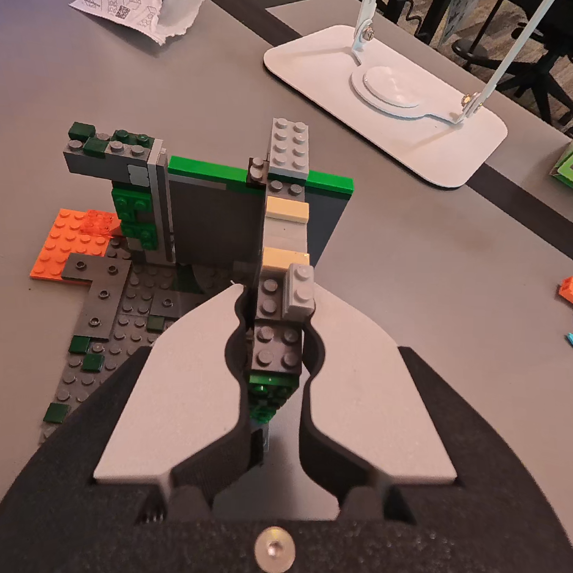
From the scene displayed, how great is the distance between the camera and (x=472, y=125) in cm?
36.2

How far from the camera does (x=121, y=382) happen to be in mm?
80

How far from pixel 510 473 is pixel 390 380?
2.9 centimetres

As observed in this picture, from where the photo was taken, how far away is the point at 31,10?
30.8cm

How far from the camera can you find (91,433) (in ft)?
0.220

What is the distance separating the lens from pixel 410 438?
6.9cm

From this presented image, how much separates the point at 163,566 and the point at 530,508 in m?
0.060

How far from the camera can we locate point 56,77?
0.269 m

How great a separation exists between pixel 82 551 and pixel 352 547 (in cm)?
4.1

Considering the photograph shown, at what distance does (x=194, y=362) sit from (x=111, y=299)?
111 millimetres

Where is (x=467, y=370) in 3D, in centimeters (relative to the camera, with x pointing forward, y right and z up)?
(20.8, 11.0, -5.3)

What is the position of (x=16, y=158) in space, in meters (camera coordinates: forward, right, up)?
(0.218, -0.172, 0.079)

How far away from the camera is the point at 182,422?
0.070 meters

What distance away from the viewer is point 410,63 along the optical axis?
40.6 cm

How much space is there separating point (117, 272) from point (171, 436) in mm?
141

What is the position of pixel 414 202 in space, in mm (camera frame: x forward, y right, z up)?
(283, 102, 64)

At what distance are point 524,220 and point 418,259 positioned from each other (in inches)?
4.92

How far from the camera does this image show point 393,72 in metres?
0.367
